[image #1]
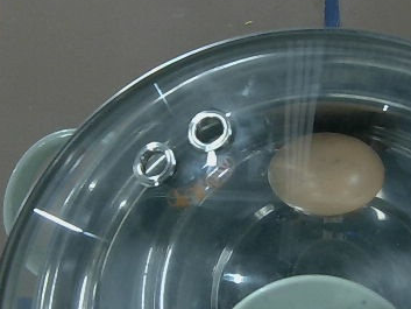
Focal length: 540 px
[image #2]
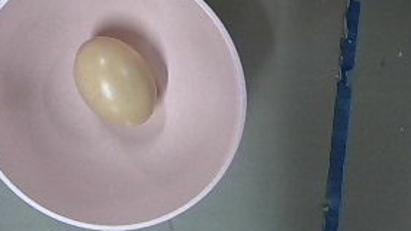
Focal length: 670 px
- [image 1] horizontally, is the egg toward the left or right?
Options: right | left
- right
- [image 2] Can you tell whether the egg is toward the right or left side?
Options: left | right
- left
